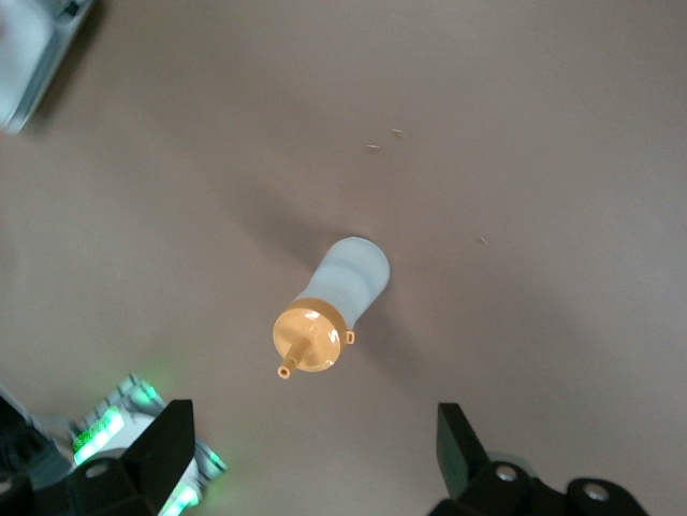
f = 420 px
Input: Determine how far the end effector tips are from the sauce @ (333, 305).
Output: ~12.4 centimeters
